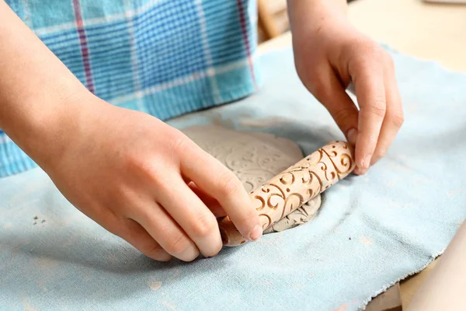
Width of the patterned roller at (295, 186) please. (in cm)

2.7 centimetres

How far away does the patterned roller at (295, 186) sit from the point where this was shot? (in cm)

54.9 centimetres

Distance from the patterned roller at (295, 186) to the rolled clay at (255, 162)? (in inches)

3.0 inches

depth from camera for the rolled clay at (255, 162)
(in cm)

61.7 centimetres

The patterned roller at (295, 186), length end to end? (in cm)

11.2 centimetres

